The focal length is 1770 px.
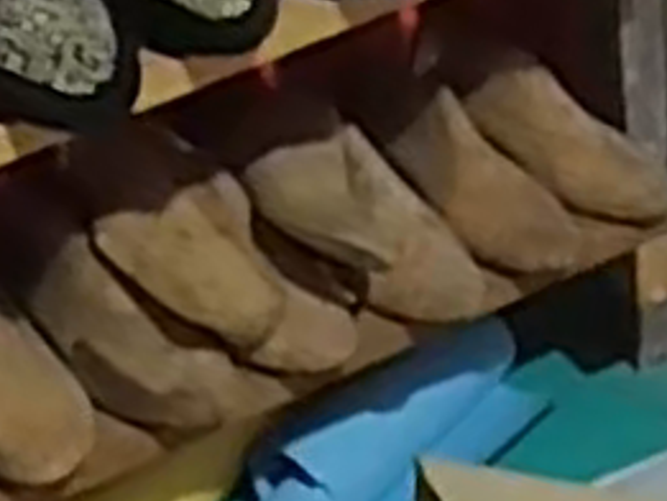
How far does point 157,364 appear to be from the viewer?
1.083 meters

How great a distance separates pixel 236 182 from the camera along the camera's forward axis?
1156 millimetres

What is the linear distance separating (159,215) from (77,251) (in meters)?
0.056

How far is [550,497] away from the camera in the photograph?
1055mm

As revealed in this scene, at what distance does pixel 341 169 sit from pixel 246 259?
0.093 metres

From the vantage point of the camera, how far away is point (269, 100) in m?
1.192

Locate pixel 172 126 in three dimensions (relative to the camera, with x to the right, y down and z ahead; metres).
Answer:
(-0.108, -0.084, 1.198)

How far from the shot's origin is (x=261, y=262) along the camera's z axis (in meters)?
1.122

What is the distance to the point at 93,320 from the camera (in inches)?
44.08

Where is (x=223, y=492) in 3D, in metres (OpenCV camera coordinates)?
(-0.077, 0.171, 1.276)

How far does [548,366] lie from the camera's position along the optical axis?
1.378m

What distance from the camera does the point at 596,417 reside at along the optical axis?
1.350 metres

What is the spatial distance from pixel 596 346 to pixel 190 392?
0.442 m

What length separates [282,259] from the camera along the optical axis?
1.140m

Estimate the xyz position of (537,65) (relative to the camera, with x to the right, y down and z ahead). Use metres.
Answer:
(0.149, -0.135, 1.277)
